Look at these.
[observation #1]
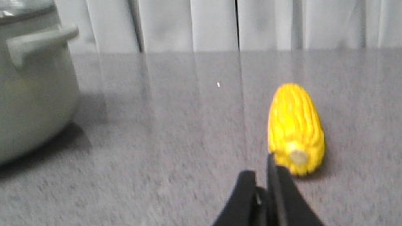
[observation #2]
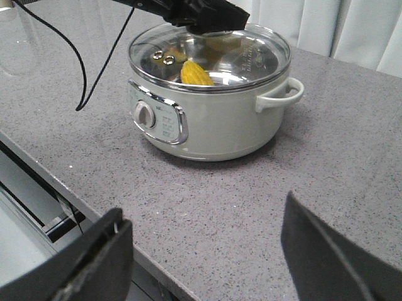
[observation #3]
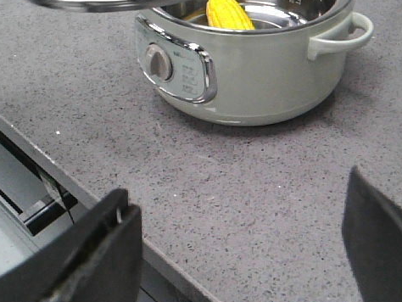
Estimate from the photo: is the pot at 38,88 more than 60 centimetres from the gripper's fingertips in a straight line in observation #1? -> Nope.
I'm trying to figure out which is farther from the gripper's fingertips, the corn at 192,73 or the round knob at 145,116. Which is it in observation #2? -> The corn.
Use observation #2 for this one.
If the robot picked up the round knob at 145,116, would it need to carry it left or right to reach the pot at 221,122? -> Right.
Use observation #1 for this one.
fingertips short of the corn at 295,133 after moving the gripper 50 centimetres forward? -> Nope.
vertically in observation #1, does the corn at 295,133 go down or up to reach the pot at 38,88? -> Up.
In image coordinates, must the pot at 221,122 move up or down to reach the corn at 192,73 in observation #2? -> Up.
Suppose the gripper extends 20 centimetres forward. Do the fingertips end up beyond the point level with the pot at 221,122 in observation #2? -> Nope.
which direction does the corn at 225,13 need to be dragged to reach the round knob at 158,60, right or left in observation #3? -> Left.
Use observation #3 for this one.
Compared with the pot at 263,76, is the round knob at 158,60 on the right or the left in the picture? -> Left.
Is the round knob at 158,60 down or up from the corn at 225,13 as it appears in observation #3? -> Down.
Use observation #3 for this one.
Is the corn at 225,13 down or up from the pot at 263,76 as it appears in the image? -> Up.
